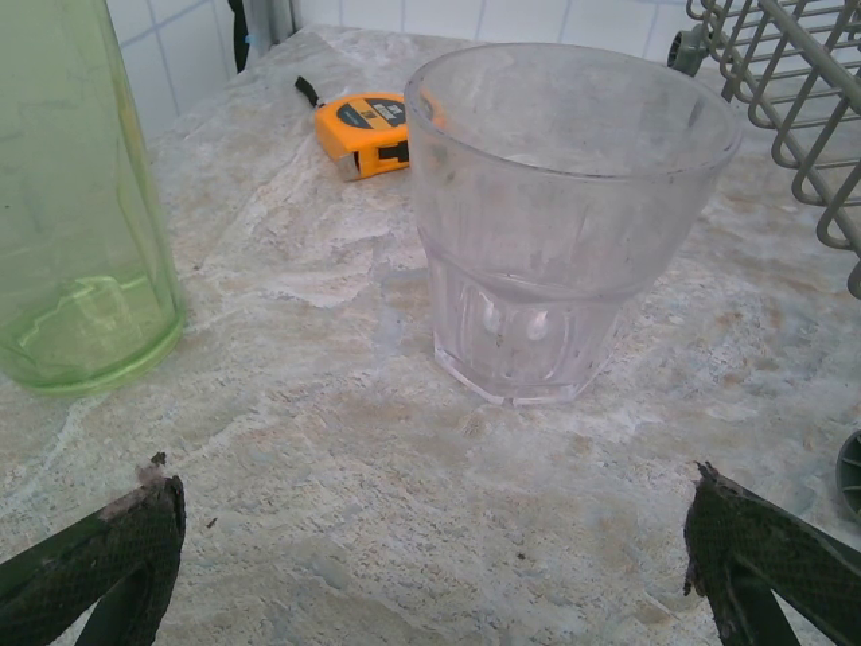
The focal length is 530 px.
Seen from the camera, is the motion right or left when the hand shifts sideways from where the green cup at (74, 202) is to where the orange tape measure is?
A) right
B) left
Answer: A)
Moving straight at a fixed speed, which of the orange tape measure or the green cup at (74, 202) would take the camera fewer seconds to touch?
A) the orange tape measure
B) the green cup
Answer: B)
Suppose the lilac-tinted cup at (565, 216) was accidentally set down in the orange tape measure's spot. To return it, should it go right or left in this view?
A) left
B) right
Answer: B)
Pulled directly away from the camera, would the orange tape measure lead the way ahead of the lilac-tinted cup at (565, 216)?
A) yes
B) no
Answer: A)
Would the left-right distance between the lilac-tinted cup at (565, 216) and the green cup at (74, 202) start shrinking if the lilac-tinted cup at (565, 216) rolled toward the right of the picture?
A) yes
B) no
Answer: B)
